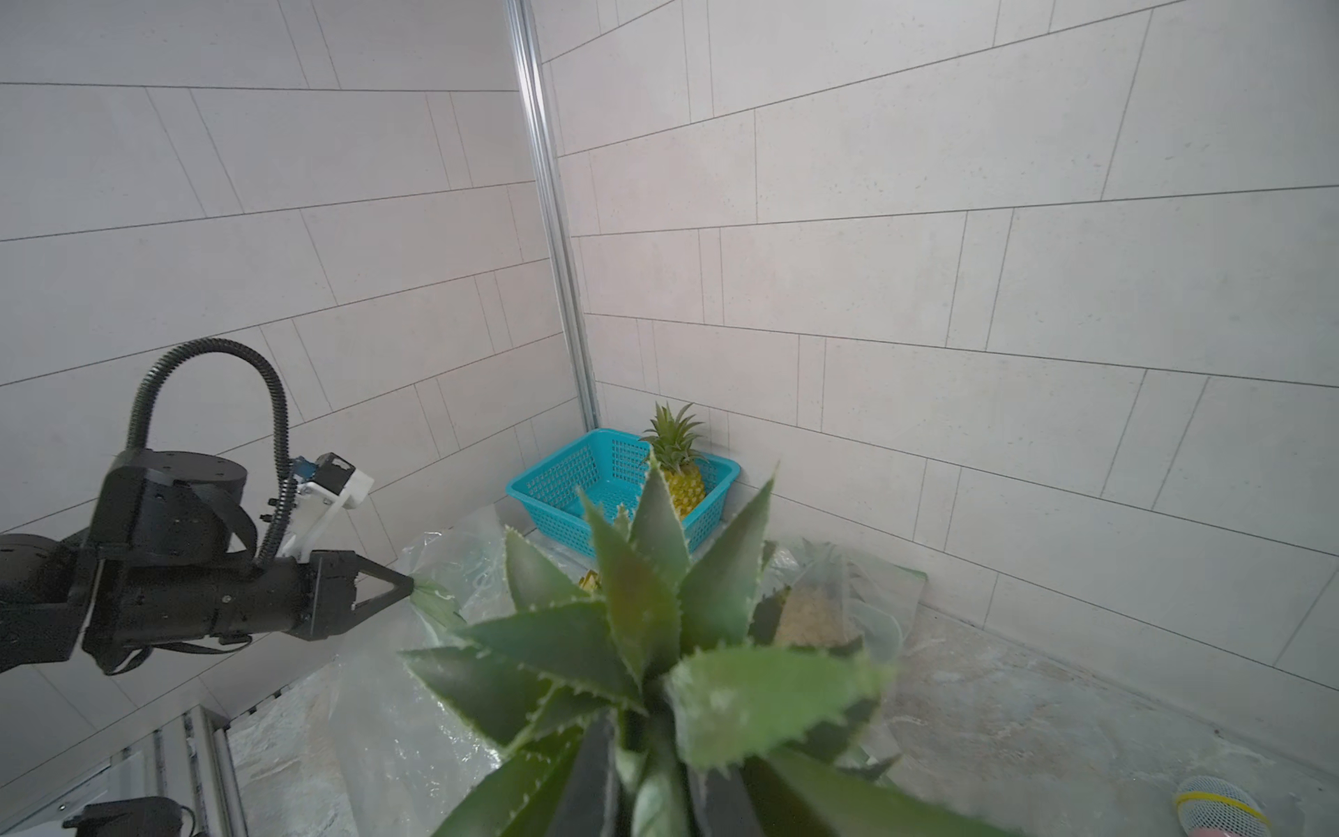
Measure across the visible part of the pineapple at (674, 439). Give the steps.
Real span ≈ 16.0 cm
Edge pixels: (658, 404), (703, 499)
Span in pixels = √((703 − 658)² + (499 − 404)²) = 105 px
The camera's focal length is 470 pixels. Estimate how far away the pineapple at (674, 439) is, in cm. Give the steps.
Depth = focal length × real span ÷ span in pixels = 470 × 16.0 ÷ 105 = 71.6 cm
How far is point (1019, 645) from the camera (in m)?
0.582
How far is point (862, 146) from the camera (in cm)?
49.5
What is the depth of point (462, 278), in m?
0.773
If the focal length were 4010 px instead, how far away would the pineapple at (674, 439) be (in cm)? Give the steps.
Depth = focal length × real span ÷ span in pixels = 4010 × 16.0 ÷ 105 = 611.0 cm
